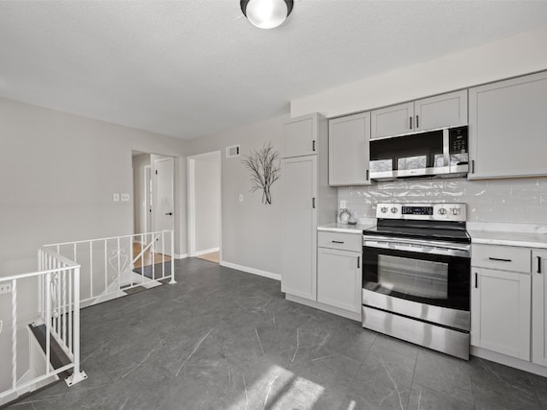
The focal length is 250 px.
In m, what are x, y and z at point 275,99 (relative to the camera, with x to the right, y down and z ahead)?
(0.02, -1.36, 3.18)

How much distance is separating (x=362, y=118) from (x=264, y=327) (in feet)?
7.97

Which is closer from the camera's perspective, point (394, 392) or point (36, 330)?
point (394, 392)

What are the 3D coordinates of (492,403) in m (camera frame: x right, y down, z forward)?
(1.34, 1.22, 1.58)

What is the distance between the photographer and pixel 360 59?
2324 mm

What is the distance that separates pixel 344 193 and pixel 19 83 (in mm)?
3839

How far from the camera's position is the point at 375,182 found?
288 cm

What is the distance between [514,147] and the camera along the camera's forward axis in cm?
208

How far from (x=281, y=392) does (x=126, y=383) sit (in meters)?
1.07

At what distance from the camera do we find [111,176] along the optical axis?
388 cm

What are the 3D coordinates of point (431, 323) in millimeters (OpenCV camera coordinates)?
(1311, 988, 2130)

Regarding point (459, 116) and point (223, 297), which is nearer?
point (459, 116)

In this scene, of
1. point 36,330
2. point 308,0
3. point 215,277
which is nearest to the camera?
point 308,0

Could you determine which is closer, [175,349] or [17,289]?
[175,349]

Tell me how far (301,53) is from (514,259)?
2.32m

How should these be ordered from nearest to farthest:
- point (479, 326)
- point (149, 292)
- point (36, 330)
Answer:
point (479, 326) < point (36, 330) < point (149, 292)

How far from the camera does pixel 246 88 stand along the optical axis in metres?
2.86

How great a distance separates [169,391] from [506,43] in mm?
3651

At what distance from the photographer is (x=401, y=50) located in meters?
2.21

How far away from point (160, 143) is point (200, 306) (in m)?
3.26

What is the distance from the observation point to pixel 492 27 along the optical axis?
195cm

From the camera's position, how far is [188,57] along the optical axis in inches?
86.3

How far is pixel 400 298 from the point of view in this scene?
227 cm
